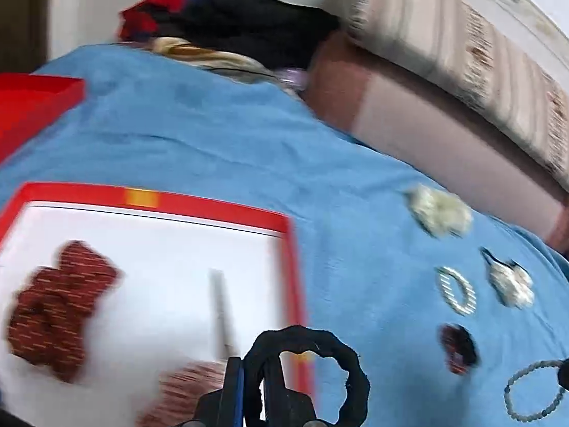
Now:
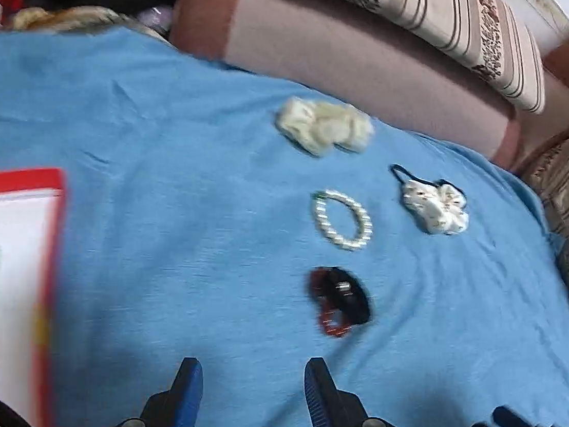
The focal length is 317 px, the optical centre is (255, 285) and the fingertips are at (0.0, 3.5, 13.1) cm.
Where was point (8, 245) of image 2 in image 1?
[237, 271]
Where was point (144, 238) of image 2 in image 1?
[344, 287]
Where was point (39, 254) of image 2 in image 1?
[272, 286]
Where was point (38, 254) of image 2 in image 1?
[271, 285]
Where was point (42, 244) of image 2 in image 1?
[275, 279]
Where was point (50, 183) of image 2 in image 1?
[275, 226]
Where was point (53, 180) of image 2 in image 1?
[274, 223]
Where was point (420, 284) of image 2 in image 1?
[502, 343]
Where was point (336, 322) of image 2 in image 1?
[458, 364]
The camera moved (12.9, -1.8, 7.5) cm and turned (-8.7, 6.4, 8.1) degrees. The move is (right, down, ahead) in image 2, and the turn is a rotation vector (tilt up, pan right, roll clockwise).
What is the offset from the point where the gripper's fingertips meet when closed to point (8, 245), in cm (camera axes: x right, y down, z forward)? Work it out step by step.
Match in image 1: (237, 271)
Lens distortion: too large to triangulate
Depth by eye ≈ 17.7 cm
Right of the camera ≈ -18.0 cm
Down from the camera ≈ -2.9 cm
From the fingertips = (right, down, depth) − fingertips = (-18.0, -2.9, 17.7) − (0.0, 3.5, 13.1) = (-18.0, -6.4, 4.6) cm
Is that point where the fingertips would close? no
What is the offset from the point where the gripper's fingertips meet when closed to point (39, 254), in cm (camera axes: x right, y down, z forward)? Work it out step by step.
Match in image 1: (272, 286)
Lens distortion: too large to triangulate
Depth by eye ≈ 18.3 cm
Right of the camera ≈ -15.1 cm
Down from the camera ≈ -2.2 cm
From the fingertips = (right, down, depth) − fingertips = (-15.1, -2.2, 18.3) − (0.0, 3.5, 13.1) = (-15.1, -5.7, 5.2) cm
Is that point where the fingertips would close? no
